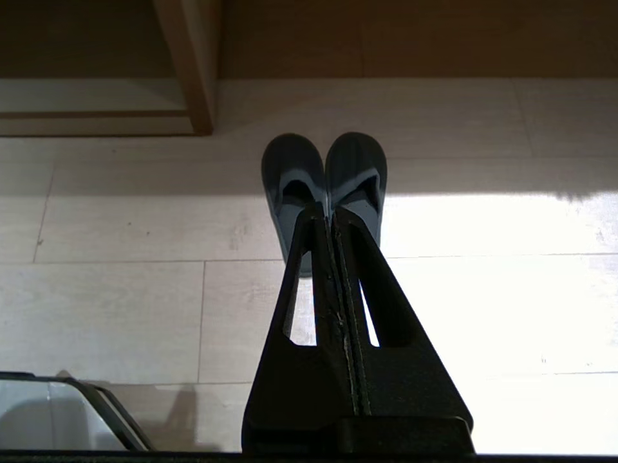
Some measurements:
Operator: Could you estimate how far the spot at pixel [112, 415] is from the camera? (Unit: cm)
Robot: 40.2
Operator: For the pale floor at [108, 301] and the spot at pixel [342, 108], which is farther from the camera?
Robot: spot at pixel [342, 108]
Operator: how far the pale floor at [108, 301] from the slippers at [353, 161]
(Unit: cm)
Robot: 48.3
Operator: Quick one: depth of the spot at pixel [205, 131]? (Unit: cm)
Robot: 78.8
Operator: Camera distance of the slippers at [353, 161]? (Unit: cm)
Robot: 75.1
Operator: How far off is the spot at pixel [29, 70] from whoever took this picture? (Unit: cm)
Robot: 74.4
